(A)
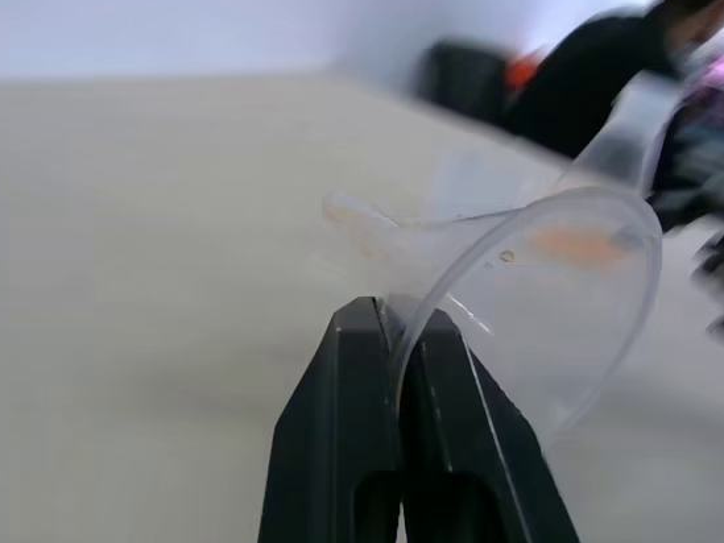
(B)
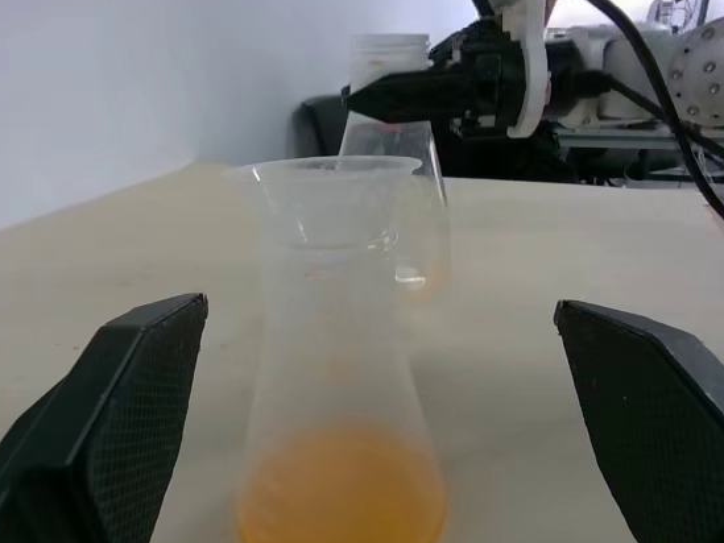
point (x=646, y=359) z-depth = 7.4 cm
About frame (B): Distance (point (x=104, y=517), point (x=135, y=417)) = 1.2 cm
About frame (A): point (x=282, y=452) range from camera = 6.2 cm
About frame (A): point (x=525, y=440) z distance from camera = 6.4 cm
